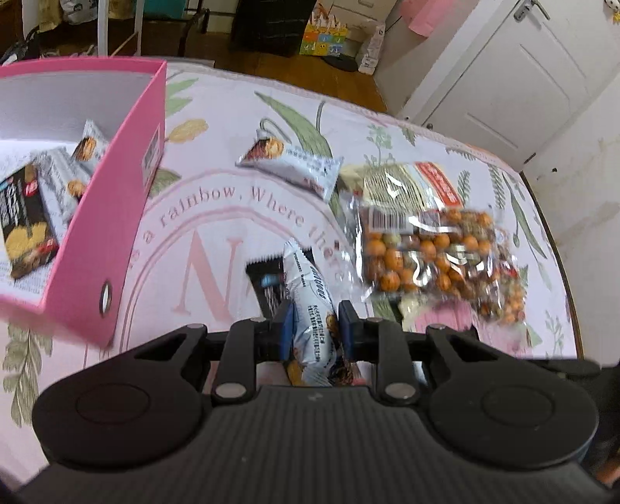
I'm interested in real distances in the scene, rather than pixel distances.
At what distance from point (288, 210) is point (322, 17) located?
153.9 cm

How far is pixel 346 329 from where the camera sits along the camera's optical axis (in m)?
0.12

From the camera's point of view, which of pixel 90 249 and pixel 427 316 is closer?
pixel 90 249

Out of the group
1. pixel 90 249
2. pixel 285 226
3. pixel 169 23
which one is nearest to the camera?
pixel 90 249

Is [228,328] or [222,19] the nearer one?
[228,328]

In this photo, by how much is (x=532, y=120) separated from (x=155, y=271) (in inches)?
71.20

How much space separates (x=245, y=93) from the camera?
35.0cm

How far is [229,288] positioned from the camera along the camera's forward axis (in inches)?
8.64

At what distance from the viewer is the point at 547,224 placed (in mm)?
1356

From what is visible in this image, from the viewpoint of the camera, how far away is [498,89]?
1067 millimetres

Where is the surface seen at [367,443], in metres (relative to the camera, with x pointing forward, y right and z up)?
(0.045, 0.010, -0.039)

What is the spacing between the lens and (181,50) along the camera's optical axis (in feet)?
3.18

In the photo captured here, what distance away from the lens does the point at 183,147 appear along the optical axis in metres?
0.27

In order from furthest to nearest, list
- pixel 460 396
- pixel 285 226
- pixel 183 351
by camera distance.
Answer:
pixel 285 226 → pixel 183 351 → pixel 460 396

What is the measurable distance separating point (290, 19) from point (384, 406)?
1.54 meters

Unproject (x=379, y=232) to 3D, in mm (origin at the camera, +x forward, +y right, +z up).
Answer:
(250, 57, 6)

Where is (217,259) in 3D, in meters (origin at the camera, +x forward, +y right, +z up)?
(0.227, -0.078, -0.016)

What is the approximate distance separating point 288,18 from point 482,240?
1.40m

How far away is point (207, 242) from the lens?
232 mm

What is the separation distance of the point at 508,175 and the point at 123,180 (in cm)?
66.9

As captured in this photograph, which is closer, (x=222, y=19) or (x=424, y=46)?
(x=424, y=46)

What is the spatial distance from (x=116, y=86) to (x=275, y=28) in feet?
4.35

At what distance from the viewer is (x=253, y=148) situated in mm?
278
